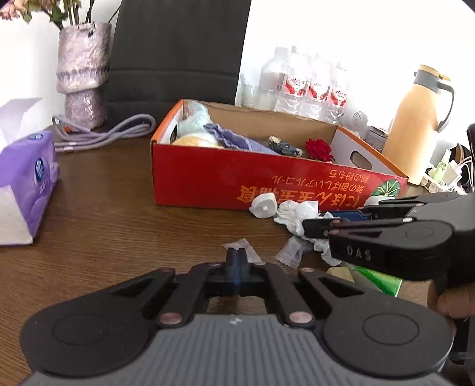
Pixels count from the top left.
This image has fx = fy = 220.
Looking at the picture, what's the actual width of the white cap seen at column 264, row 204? 1.2 in
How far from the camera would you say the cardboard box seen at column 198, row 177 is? 8.2 in
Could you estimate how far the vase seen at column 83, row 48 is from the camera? 10.8 in
